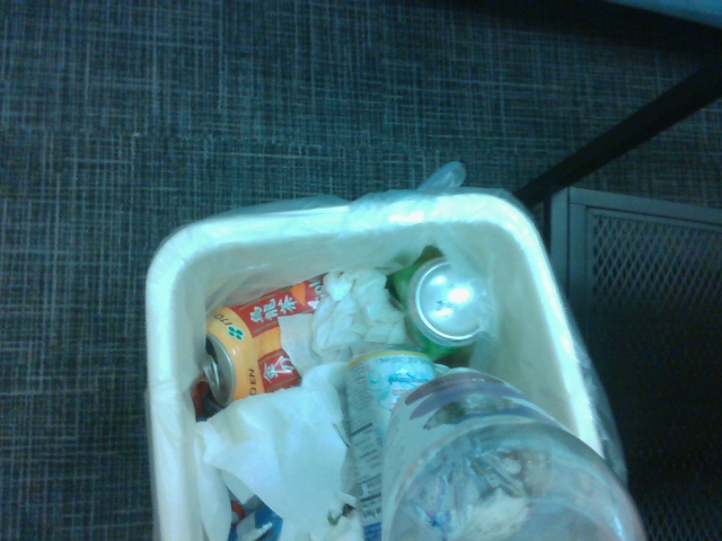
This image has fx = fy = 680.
The vector from the surface at (176, 309) to the green can at (446, 303) has a length of 6.1 inches.
From the lens, the green can at (446, 303) is about 15.8 inches away.
Looking at the surface at (176, 309) and the surface at (480, 54), the camera sits closer to the surface at (176, 309).
